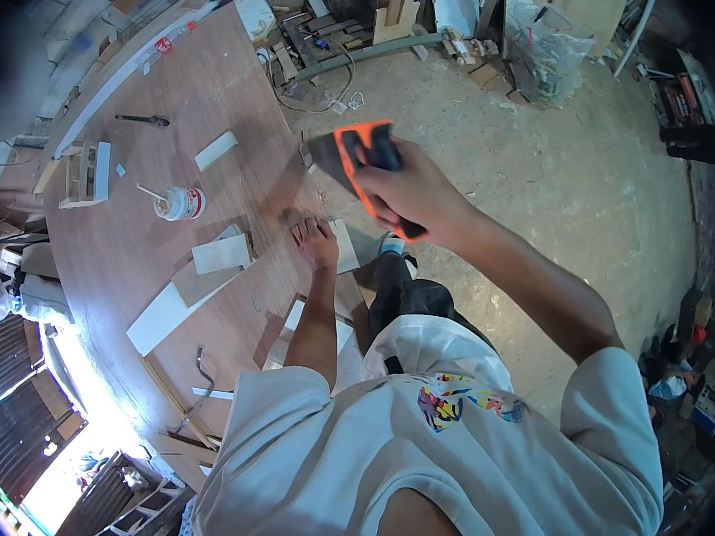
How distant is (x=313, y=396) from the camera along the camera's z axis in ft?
0.952

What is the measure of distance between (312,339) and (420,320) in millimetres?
214

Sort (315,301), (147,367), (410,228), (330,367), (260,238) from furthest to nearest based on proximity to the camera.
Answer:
(147,367) → (260,238) → (315,301) → (330,367) → (410,228)

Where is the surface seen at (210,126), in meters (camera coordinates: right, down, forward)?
(-0.380, -0.376, 0.576)

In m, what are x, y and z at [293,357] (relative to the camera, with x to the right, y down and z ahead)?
(-0.092, 0.127, 0.371)

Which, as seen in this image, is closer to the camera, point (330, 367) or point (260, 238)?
point (330, 367)

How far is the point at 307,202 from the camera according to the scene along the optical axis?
24.21 inches

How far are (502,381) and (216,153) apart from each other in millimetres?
818

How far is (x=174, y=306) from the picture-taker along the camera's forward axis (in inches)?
25.68

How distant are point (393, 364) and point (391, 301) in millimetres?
151

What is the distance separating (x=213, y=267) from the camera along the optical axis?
597 mm

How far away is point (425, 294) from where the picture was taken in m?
0.541

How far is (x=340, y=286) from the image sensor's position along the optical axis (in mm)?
657

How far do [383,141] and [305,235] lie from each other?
367 millimetres

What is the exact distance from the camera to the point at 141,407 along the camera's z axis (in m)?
0.757

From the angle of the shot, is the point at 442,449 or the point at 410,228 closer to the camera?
the point at 442,449

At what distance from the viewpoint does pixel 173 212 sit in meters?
0.501

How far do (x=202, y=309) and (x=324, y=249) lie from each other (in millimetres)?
401

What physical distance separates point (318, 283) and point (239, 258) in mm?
215

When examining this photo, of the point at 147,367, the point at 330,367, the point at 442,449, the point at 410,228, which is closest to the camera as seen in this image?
the point at 442,449

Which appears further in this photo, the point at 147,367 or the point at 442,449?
the point at 147,367

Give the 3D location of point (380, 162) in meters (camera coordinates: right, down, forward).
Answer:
(0.021, -0.097, 0.238)

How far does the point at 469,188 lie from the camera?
1.333m
